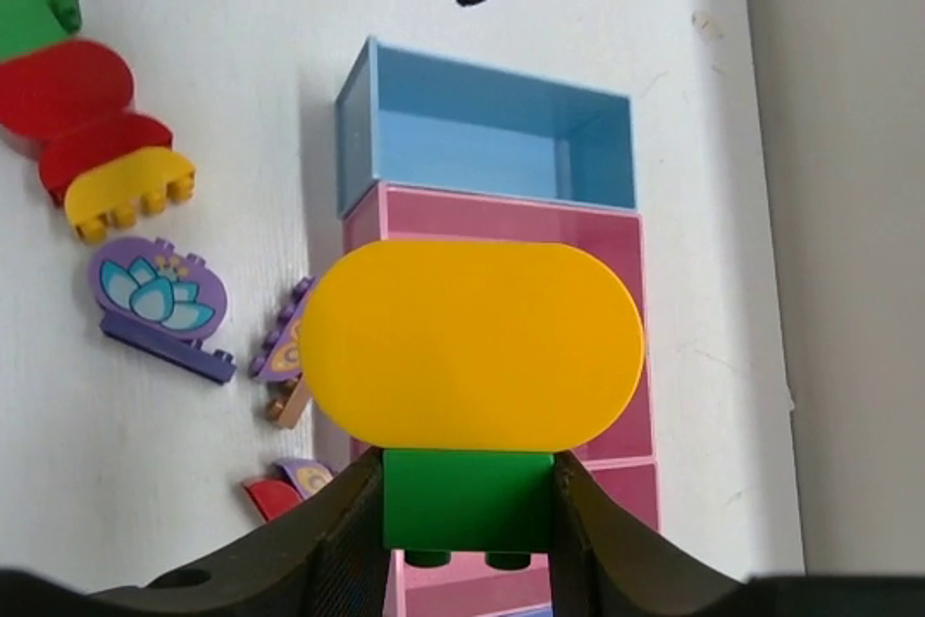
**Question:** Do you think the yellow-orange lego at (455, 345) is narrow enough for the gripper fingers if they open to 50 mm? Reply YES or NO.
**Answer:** YES

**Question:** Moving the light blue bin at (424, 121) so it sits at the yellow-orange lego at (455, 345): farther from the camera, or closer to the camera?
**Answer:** Closer

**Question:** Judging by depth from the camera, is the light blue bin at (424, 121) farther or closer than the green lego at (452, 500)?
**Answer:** Farther

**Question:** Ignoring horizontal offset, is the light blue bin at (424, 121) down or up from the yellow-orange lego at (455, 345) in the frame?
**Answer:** Up

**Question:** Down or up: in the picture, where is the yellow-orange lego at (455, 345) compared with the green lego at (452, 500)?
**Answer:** Up

